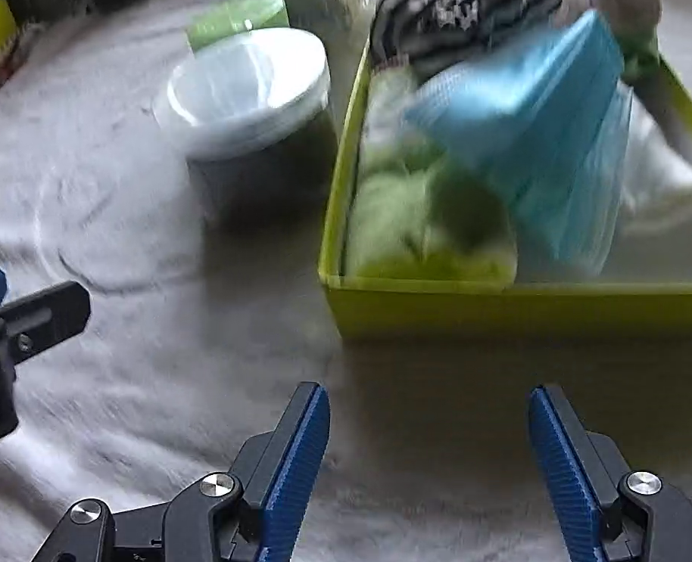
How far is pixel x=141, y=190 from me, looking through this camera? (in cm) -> 22.5 centimeters.
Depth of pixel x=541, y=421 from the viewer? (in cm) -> 10.0 centimeters.
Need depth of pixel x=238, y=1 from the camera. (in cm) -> 21.1 centimeters.
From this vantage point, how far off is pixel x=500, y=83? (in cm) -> 13.2 centimeters.
